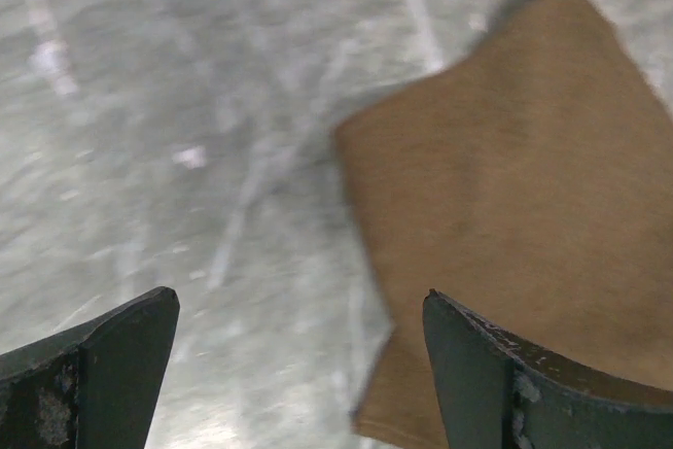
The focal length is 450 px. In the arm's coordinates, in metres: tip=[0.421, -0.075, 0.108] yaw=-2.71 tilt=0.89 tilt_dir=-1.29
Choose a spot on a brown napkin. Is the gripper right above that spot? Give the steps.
Brown napkin: pixel (542, 206)
Going straight down, the gripper lands at: (273, 274)
Error right in the picture ≈ 0.165 m
Error up in the picture ≈ 0.040 m
Picture right, in the arm's axes = (cos(yaw), sin(yaw)) = (cos(-2.71), sin(-2.71)) = (-0.908, -0.418)
Picture up, in the arm's axes = (-sin(yaw), cos(yaw)) = (0.418, -0.908)
Move = error right × picture right + error up × picture up = 0.165 × (-0.908, -0.418) + 0.040 × (0.418, -0.908) = (-0.133, -0.105) m
Goal = tip + move = (0.421, -0.075) + (-0.133, -0.105) = (0.288, -0.180) m
Distance to move = √((-0.133)² + (-0.105)²) = 0.169 m
Lined up (within 0.02 m)? 0.169 ≥ 0.02, so no
